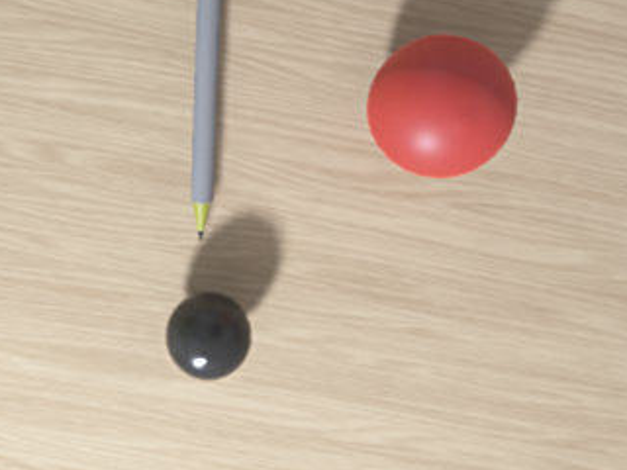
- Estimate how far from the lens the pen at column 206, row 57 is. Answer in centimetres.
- 26.8 centimetres.
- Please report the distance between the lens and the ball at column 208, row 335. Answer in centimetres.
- 28.6 centimetres.
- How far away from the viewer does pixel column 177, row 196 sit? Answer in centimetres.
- 30.0 centimetres.
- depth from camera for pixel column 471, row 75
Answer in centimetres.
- 24.5 centimetres.
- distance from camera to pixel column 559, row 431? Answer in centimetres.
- 37.5 centimetres.
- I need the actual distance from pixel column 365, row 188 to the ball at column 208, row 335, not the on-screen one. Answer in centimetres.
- 9.7 centimetres.
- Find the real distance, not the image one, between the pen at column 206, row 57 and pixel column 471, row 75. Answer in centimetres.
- 10.4 centimetres.
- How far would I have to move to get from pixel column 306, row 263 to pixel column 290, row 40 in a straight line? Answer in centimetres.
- 10.5 centimetres.
